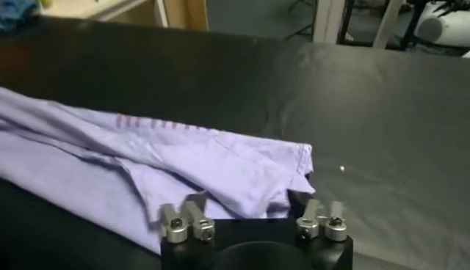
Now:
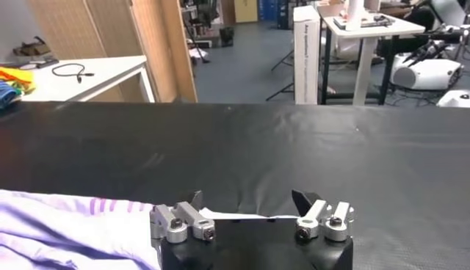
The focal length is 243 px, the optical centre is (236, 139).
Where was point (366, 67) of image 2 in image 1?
[392, 14]
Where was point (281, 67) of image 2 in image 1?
[300, 7]
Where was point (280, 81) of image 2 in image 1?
[297, 22]
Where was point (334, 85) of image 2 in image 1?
[353, 32]
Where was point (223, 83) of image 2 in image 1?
[236, 18]
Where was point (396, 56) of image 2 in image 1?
[428, 4]
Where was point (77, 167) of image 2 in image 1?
[113, 83]
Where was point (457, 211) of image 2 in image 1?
[450, 144]
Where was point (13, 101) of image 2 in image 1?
[33, 15]
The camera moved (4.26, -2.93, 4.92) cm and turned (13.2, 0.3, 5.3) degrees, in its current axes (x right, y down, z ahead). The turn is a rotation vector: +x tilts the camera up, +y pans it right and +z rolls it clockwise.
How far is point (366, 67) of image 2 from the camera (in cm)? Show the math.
In image 1: (392, 14)
Lens distortion: small
Without the rotation = (392, 14) rotated by (-13.2, -0.3, -5.3) degrees = (368, 66)
Shift in x = 368 − 366 = 2 px, too small to triangulate
Depth by eye ≈ 128.3 cm
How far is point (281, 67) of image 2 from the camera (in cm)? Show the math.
In image 1: (300, 7)
Lens distortion: small
Without the rotation = (300, 7) rotated by (-13.2, -0.3, -5.3) degrees = (284, 68)
Shift in x = 284 − 281 = 3 px, too small to triangulate
Depth by eye ≈ 335.7 cm
